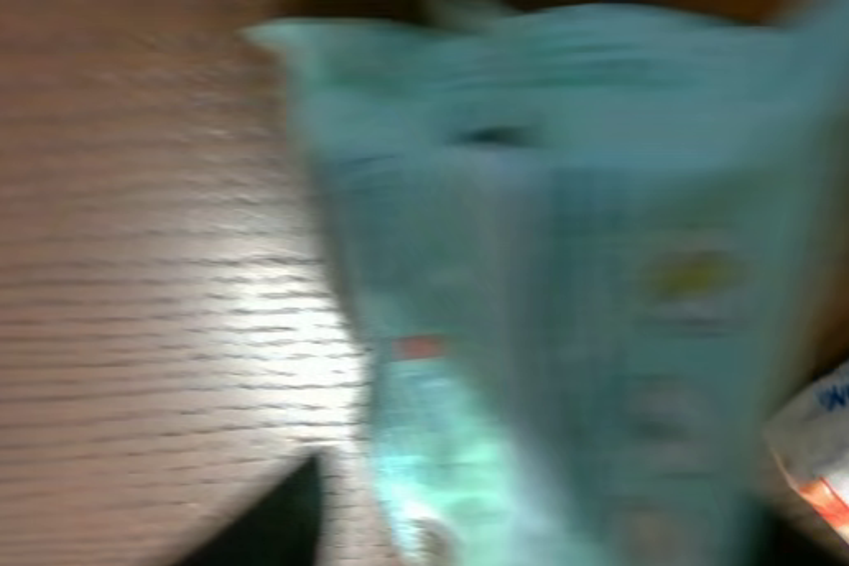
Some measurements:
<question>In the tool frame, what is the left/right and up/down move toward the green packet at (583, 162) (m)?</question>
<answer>It's 0.016 m right and 0.053 m up in the gripper's frame.</answer>
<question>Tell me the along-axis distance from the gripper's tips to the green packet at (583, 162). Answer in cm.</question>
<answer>2.4 cm from the fingertips.</answer>
